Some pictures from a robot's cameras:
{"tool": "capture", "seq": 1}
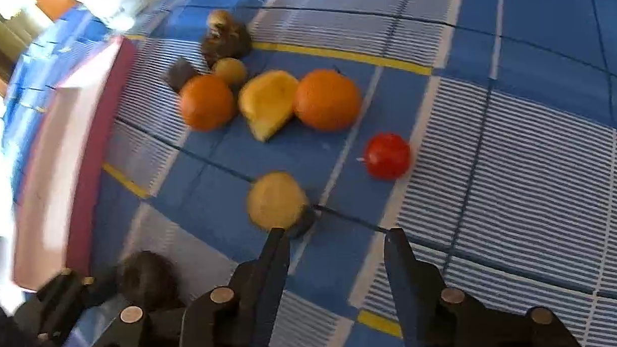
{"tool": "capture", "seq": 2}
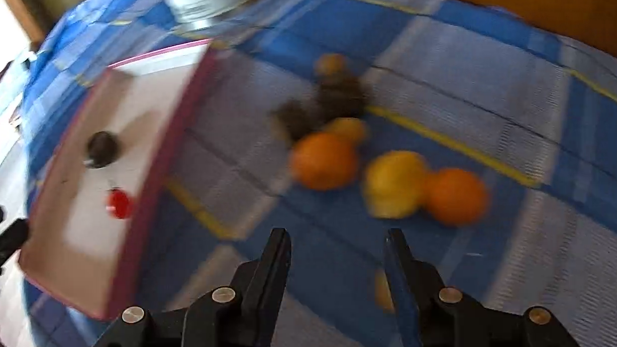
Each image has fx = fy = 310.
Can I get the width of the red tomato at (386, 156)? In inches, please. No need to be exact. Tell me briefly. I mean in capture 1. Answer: I'd put it at 1 inch.
